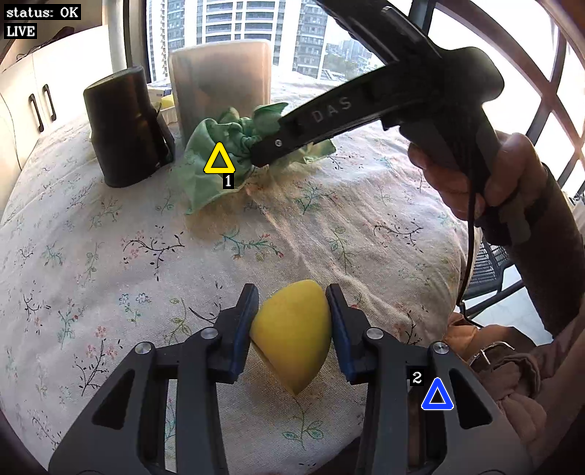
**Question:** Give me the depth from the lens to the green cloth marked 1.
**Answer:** ~0.163 metres

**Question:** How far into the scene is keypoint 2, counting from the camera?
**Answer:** ~0.045 metres

